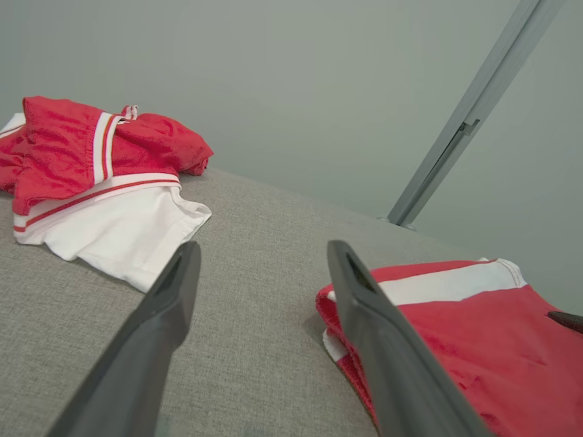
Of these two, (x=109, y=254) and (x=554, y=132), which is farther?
(x=554, y=132)

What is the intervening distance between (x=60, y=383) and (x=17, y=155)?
21.1 centimetres

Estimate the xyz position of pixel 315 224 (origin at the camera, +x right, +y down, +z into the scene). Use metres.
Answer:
(0.026, 0.008, 0.362)

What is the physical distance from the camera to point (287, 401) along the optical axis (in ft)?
0.588

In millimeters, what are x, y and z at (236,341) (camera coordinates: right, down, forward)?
(-35, 78, 199)

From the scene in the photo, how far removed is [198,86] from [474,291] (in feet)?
1.880

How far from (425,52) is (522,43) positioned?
0.567ft

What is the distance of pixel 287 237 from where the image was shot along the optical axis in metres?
0.318

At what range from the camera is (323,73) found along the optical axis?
23.87 inches

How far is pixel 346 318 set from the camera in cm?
8.4

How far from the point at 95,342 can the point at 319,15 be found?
1.948ft

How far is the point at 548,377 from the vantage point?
23.1 centimetres

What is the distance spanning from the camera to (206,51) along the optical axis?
0.587m

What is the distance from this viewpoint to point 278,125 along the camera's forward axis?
65.8 centimetres

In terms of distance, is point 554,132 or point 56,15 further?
point 554,132

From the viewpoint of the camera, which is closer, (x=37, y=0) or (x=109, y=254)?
(x=109, y=254)

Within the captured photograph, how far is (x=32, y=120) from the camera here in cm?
24.3
